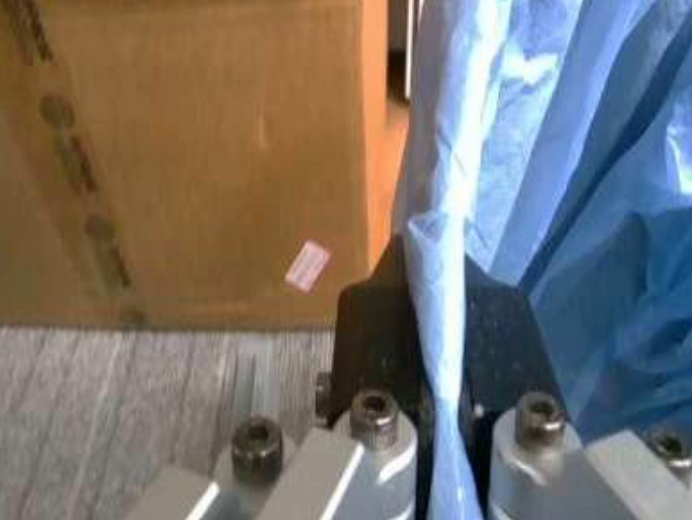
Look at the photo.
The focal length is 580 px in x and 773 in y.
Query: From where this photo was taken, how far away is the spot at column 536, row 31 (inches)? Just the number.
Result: 6.1
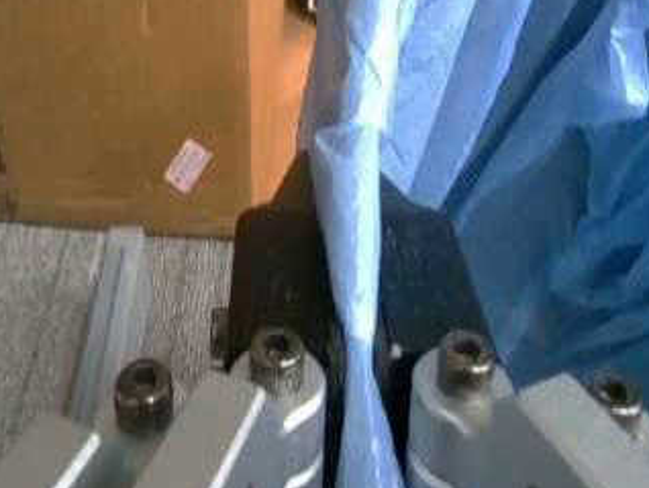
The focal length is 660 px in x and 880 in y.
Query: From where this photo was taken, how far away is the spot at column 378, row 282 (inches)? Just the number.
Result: 4.3
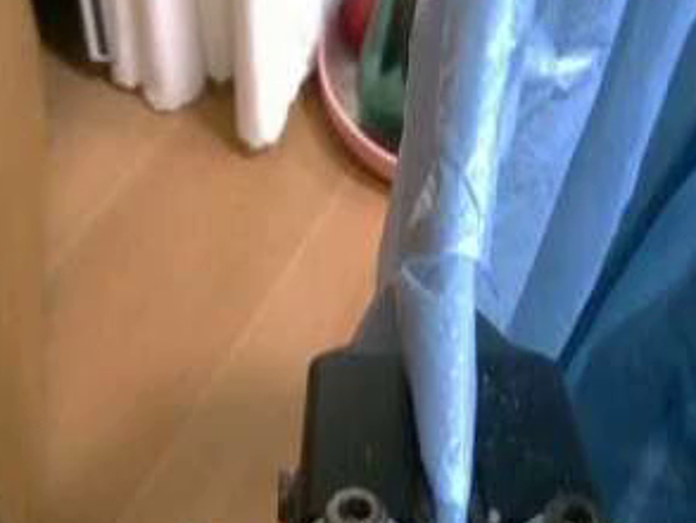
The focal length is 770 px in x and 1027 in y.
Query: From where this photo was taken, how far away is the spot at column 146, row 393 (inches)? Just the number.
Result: 19.4
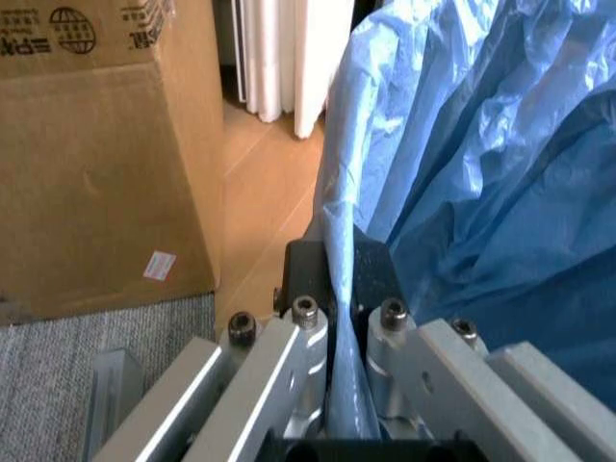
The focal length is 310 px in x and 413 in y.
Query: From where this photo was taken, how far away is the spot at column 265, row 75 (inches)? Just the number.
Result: 23.1
